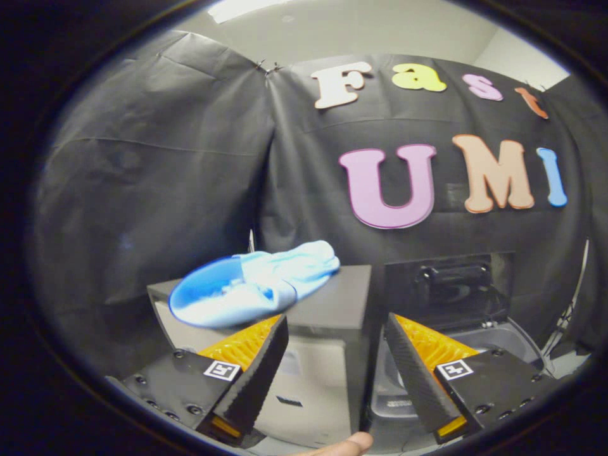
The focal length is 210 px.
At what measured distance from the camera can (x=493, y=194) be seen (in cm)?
45.9

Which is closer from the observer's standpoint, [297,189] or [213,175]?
[213,175]

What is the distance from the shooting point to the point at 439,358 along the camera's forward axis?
2.48 inches

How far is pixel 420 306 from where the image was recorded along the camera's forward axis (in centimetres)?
39.0

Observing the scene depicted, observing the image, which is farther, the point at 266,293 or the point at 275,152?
the point at 275,152

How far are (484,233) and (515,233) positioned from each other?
0.150 metres

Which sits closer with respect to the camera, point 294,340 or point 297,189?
point 294,340

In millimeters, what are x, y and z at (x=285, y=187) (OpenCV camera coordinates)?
(-69, -162, 722)

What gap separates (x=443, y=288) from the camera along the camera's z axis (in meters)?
0.370

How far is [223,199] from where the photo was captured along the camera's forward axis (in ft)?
1.905

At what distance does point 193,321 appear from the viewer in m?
0.169

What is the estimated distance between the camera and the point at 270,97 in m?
0.709

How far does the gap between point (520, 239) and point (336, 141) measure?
78.1 centimetres

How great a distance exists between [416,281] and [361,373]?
12.05 inches

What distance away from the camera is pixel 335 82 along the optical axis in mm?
646

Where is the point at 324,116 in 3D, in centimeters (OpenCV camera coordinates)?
(5.5, -47.9, 66.9)

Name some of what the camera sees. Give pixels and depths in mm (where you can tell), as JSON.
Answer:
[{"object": "light blue clothes", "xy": [256, 285]}, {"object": "washing machine", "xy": [477, 335], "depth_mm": 297}, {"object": "grey cabinet", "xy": [338, 297], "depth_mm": 240}]

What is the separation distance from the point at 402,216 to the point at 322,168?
1.065ft
